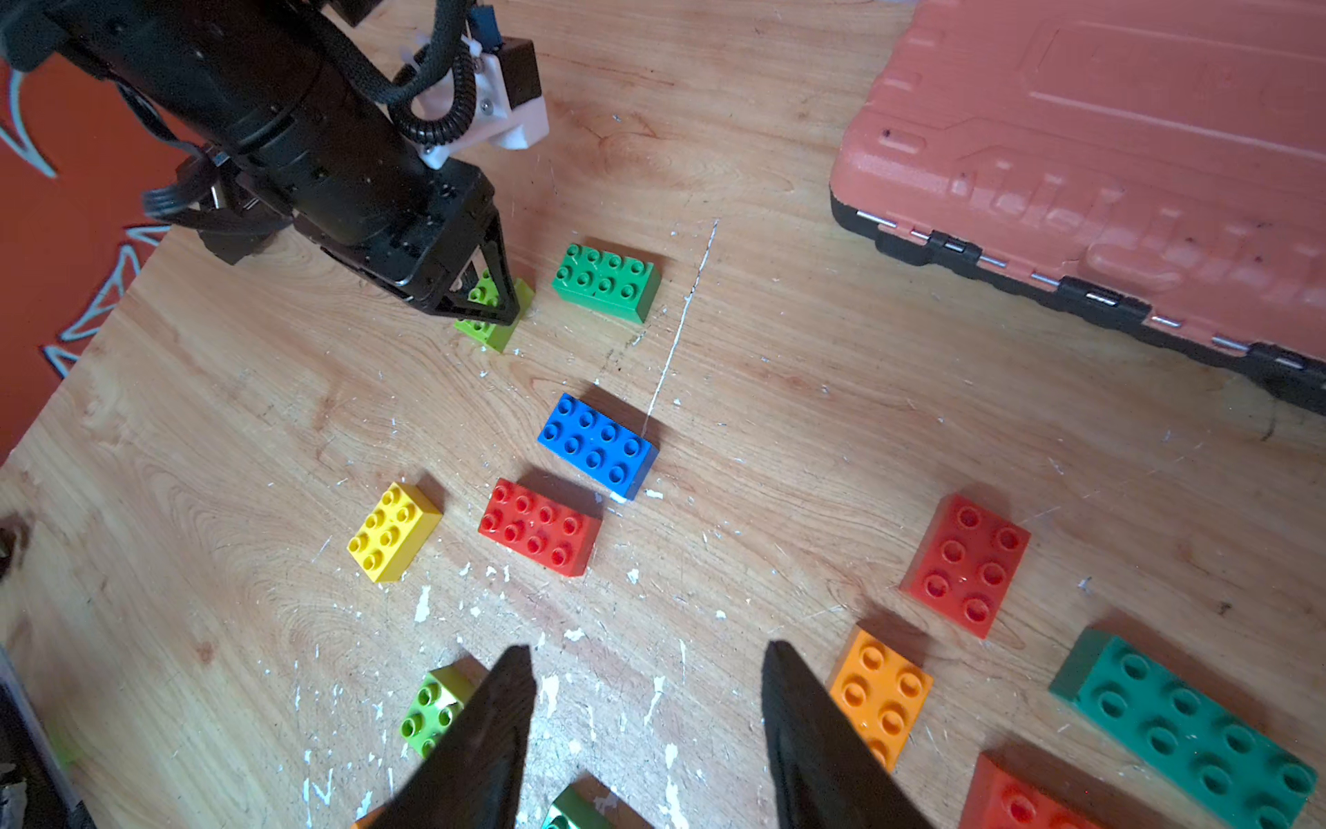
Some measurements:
(1) Estimate how far the yellow brick at (394, 532) lies from the red brick at (536, 528) in the physical scene. (in m)
Solution: 0.097 m.
(2) depth check: the yellow brick at (394, 532) vs the orange brick at (878, 691), which is farther
Solution: The yellow brick.
(3) To grasp the yellow brick at (394, 532), what opening width is needed, in m?
Solution: 0.037 m.
